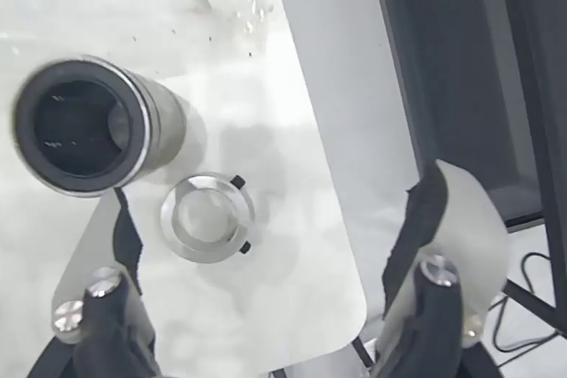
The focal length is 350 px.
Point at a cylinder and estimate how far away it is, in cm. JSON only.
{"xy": [93, 126], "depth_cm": 16.5}
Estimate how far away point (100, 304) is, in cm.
7.9
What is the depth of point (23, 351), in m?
0.209
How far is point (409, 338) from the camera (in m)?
0.071
